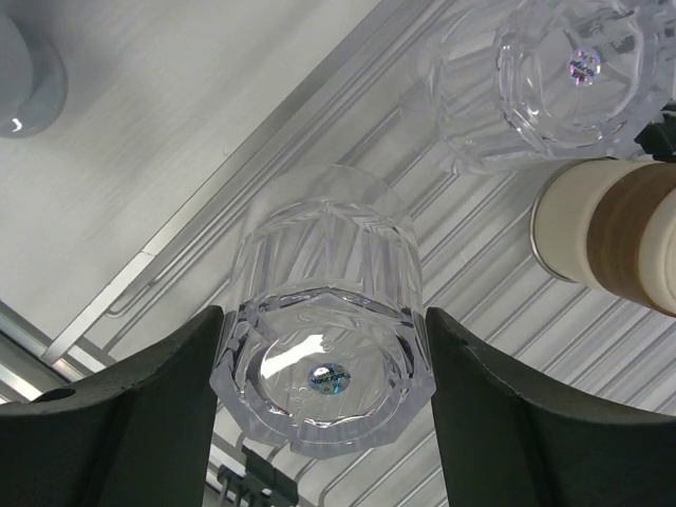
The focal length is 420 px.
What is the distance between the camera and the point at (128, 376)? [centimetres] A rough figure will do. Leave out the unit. 8
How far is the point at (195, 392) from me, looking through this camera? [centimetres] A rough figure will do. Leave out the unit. 10
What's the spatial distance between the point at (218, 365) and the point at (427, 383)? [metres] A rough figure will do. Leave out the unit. 0.06
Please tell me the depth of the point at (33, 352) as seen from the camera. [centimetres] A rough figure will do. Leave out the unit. 27
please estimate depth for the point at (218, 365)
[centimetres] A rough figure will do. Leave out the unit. 11
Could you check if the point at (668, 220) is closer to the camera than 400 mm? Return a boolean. True
